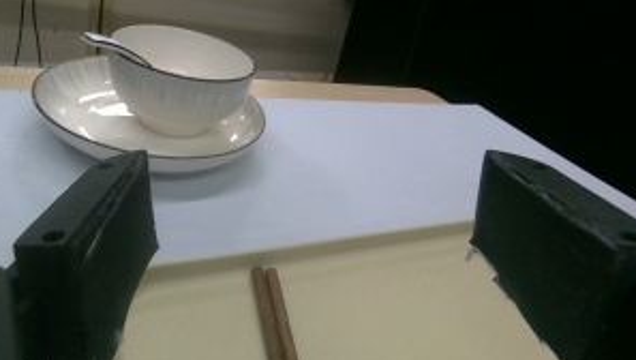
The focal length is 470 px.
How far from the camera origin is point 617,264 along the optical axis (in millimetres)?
70

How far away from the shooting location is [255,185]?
1.173ft

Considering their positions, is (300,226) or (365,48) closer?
(300,226)

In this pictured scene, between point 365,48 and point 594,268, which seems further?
point 365,48

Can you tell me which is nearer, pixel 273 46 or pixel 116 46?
pixel 116 46

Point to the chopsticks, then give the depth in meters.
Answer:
(275, 333), 0.240 meters

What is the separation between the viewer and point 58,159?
1.014ft

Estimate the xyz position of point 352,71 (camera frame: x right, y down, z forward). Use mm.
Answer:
(112, -364, 1561)

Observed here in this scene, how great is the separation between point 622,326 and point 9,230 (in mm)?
276

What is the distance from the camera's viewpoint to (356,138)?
0.488m

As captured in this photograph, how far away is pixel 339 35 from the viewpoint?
2003 millimetres

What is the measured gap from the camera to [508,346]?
294 mm

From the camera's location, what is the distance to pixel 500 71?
1286 millimetres

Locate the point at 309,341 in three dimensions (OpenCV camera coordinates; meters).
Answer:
(-0.005, 0.083, 0.246)

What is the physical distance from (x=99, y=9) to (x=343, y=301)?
146.0 centimetres

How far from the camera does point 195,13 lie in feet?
5.204

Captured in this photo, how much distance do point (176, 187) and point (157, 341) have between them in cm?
13.3

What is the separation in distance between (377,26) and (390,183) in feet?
3.894
